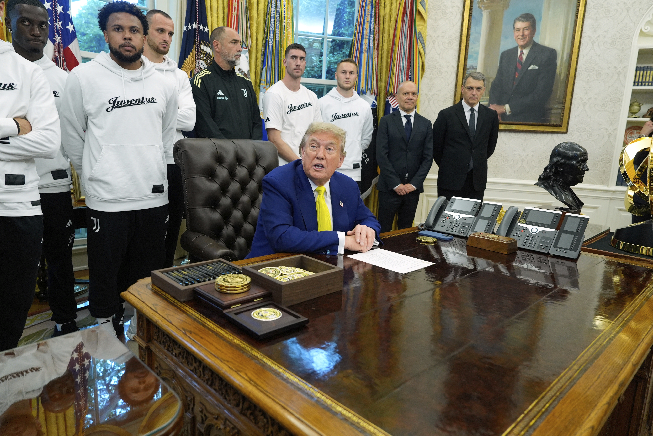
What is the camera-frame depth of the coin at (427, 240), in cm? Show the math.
Edge pixels: (416, 239), (437, 241)
Real span across the view ~ 10.3 cm
Span in pixels = sqrt((437 - 416)**2 + (241 - 239)**2) = 21 px
Focal length ~ 440 px
Depth = focal length * real span / span in pixels = 440 * 10.3 / 21 = 215.8 cm
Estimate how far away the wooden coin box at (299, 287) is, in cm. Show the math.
Edge pixels: (242, 268), (342, 286)
Real span across the view ~ 32.0 cm
Span in pixels = sqrt((342 - 242)**2 + (286 - 268)**2) = 102 px
Depth = focal length * real span / span in pixels = 440 * 32.0 / 102 = 138.0 cm
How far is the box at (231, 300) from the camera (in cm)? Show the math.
Edge pixels: (194, 294), (270, 295)
Real span across the view ~ 21.8 cm
Span in pixels = sqrt((270 - 194)**2 + (295 - 294)**2) = 76 px
Depth = focal length * real span / span in pixels = 440 * 21.8 / 76 = 126.2 cm
